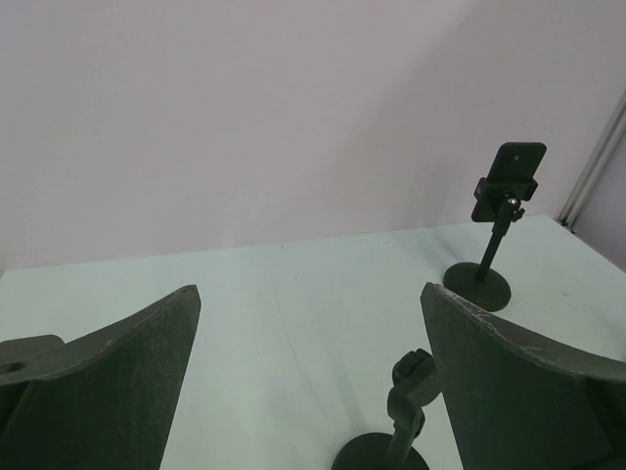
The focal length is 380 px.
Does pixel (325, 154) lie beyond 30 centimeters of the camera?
yes
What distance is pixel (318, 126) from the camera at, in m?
roughly 0.624 meters
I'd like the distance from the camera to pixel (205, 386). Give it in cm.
roughly 48.4 centimeters
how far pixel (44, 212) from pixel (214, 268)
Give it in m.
roughly 0.274 meters
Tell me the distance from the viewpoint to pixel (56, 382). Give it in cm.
roughly 6.8 centimeters
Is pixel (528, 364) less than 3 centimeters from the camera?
no
